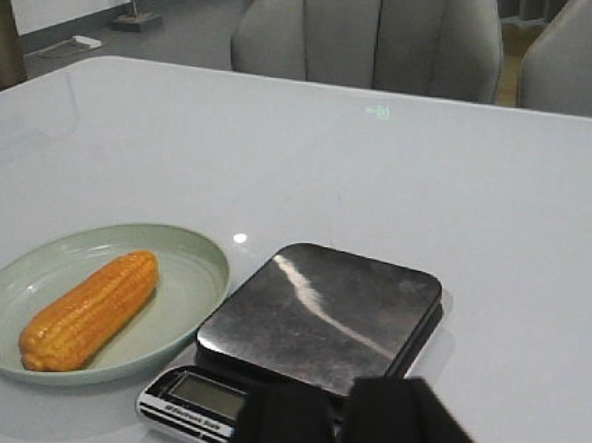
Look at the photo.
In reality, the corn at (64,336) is 1.7 inches wide.
